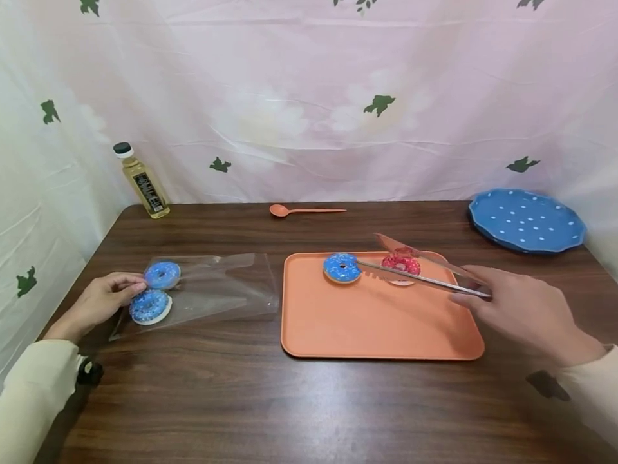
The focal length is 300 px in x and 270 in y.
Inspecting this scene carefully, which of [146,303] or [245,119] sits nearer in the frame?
[146,303]

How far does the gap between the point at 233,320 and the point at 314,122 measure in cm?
42.4

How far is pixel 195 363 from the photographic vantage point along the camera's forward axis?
448 millimetres

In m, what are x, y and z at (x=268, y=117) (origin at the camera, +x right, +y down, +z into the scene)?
(-0.074, -0.233, 0.538)

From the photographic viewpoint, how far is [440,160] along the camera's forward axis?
2.136 feet

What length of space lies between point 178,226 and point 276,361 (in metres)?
0.409

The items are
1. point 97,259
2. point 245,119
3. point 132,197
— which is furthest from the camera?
point 132,197

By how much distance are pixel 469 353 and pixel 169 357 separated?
45.5 cm

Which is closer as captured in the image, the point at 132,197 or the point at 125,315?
the point at 125,315

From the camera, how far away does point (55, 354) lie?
13.69 inches

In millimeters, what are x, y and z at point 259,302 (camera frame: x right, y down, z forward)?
(-89, 139, 523)

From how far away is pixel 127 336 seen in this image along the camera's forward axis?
18.73 inches

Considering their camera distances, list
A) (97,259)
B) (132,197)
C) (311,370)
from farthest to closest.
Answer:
(132,197), (97,259), (311,370)

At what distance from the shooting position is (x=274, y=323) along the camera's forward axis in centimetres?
49.6

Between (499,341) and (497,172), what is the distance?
402mm

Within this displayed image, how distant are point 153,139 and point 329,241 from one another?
43.2 cm

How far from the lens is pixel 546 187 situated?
26.81 inches

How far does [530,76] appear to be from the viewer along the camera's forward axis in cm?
51.6

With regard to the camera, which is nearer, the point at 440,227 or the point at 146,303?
the point at 146,303

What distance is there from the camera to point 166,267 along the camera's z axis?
1.784 feet

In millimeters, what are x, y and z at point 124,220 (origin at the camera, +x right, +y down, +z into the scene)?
(-451, -33, 688)

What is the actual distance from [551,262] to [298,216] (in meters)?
0.498

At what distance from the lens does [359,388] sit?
1.410 ft
